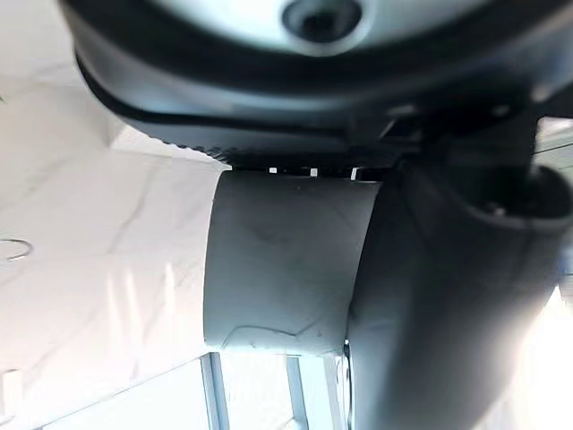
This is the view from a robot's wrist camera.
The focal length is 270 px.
From where this photo was taken, how far away is point (248, 334)? Tell me briefly.
Somewhere near 7.6 cm.
What depth would a depth sensor at the camera report for point (331, 188)? Answer in a sentence.
I'd say 8.0 cm.
Which is the far one, point (489, 259) or point (291, 219)? Answer in a sentence.
Point (291, 219) is further.
the depth at point (540, 67)? Answer in a sentence.
It's 3.9 cm away.
